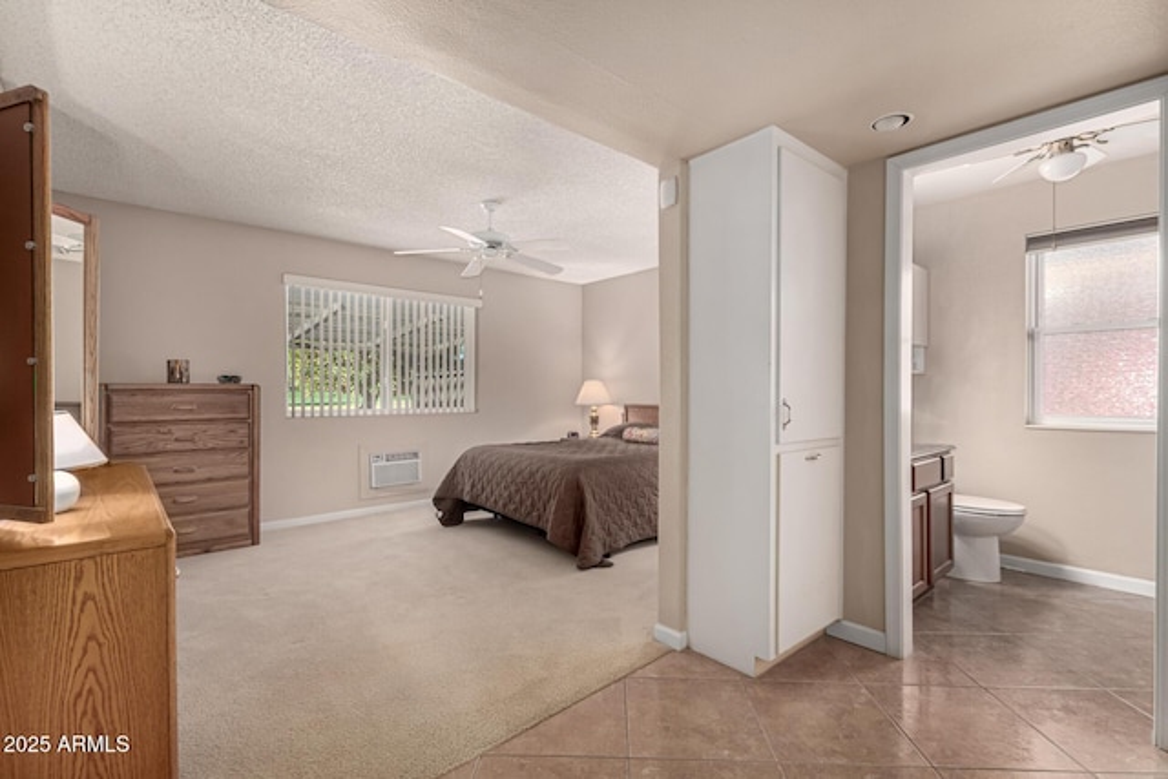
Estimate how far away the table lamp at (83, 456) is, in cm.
162.5
